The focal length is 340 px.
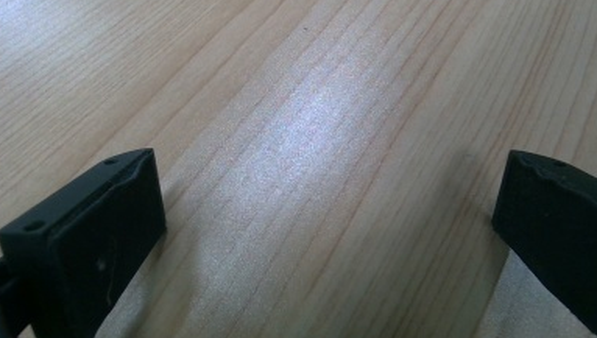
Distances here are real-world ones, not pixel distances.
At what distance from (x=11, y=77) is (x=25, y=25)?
23 millimetres

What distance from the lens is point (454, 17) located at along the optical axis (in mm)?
126

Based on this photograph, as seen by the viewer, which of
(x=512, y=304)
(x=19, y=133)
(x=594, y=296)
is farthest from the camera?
(x=19, y=133)

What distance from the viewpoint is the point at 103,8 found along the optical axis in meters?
0.129

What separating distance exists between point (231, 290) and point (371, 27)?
4.02 inches

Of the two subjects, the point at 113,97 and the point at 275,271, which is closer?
the point at 275,271

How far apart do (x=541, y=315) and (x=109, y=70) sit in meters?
0.152

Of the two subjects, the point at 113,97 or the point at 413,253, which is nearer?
the point at 413,253

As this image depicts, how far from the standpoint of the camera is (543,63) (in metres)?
0.118

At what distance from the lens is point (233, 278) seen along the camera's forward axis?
0.303 feet

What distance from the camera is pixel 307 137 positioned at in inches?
4.24

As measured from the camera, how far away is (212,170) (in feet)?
0.341

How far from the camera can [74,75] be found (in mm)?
117

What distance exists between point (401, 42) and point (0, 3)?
151 millimetres

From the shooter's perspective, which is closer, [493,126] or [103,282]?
[103,282]

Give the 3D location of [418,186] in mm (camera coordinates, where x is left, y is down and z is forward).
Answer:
(-36, 5, 101)

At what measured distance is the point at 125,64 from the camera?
0.119 meters

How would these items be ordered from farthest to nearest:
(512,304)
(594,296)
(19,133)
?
1. (19,133)
2. (512,304)
3. (594,296)

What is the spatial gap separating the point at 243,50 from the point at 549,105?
0.107 metres

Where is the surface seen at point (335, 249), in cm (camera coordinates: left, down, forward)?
(-1.0, 2.3, 9.5)

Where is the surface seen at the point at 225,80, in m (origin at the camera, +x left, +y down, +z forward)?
(0.025, -0.030, 0.116)

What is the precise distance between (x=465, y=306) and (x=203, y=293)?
0.070 metres

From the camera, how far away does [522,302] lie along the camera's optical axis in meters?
0.089
